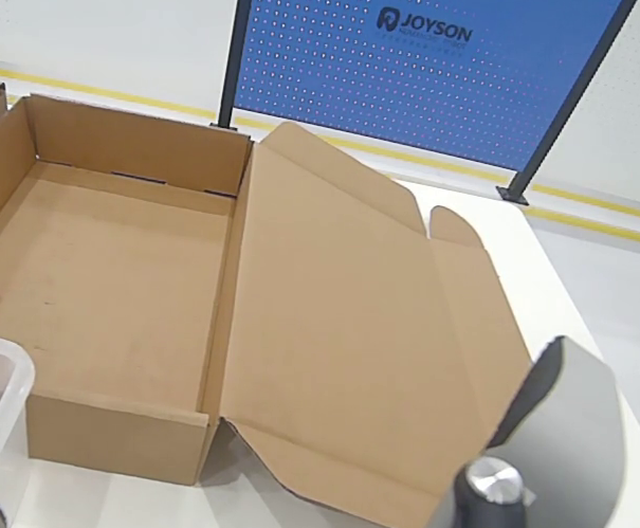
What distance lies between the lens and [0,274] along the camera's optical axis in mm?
350

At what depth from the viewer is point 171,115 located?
242.6 cm

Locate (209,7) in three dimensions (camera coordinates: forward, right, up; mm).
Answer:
(2205, -456, 1059)

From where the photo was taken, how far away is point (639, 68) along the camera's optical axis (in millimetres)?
2422

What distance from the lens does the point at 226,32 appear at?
226.5cm

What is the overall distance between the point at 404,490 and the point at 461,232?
34.6 cm

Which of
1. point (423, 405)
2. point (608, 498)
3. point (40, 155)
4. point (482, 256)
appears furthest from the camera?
point (482, 256)

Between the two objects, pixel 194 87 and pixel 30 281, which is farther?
pixel 194 87

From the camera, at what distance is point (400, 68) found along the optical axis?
2403 mm

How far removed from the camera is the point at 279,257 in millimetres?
367

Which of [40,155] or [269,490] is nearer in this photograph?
[269,490]

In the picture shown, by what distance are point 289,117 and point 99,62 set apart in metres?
0.901

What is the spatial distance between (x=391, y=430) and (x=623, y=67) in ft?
8.492

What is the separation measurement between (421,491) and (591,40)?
251.8 cm

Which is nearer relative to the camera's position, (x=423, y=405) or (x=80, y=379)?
(x=80, y=379)

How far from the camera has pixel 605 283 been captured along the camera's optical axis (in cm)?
226.2

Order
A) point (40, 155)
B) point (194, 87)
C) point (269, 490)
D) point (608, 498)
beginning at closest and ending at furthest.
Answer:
1. point (608, 498)
2. point (269, 490)
3. point (40, 155)
4. point (194, 87)

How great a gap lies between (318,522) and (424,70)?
2.384 metres

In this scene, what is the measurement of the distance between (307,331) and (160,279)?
0.143 meters

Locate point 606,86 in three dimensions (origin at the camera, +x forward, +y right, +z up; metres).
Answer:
(2.464, 1.201, 0.739)

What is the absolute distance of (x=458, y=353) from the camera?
423 millimetres

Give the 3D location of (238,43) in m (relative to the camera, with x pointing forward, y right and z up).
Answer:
(2.285, -0.349, 0.937)

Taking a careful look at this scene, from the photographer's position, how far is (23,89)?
223.8 cm
